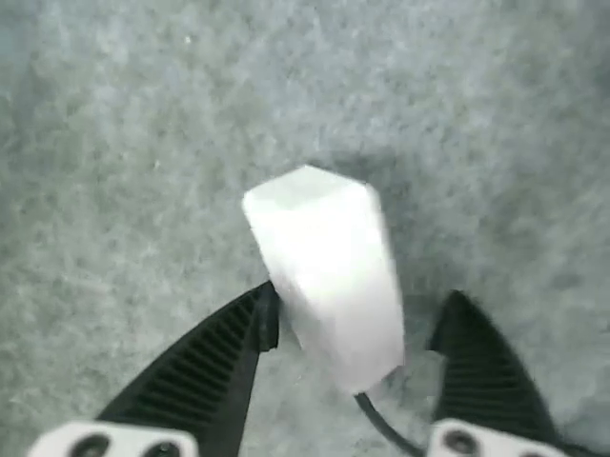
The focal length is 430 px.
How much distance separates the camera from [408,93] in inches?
4.22

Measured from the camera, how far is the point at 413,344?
0.422 feet

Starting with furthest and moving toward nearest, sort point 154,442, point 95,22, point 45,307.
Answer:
point 45,307, point 95,22, point 154,442

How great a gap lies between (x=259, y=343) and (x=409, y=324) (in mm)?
45

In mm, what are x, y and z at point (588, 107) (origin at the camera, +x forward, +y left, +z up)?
(110, -70, 31)

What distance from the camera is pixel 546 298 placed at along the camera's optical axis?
0.411 feet

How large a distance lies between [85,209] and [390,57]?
8.7 centimetres

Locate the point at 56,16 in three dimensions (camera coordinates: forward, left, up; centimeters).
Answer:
(10.0, 6.0, 5.0)

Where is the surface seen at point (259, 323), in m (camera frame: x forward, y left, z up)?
(0.111, 0.014, -0.024)

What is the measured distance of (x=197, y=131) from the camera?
0.108m

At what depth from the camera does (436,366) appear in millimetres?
131

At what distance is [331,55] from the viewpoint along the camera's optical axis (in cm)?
10.4

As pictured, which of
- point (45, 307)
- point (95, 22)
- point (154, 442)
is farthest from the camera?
point (45, 307)

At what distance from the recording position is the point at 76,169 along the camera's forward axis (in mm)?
111

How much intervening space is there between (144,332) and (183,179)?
0.156ft

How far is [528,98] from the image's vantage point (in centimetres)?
10.9

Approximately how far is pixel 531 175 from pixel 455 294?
0.125 ft

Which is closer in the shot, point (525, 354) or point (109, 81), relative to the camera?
point (109, 81)

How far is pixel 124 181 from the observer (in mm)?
112

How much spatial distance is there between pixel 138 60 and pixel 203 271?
0.056 meters

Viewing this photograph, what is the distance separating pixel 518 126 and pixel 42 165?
122 mm

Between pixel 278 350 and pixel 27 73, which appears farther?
pixel 278 350
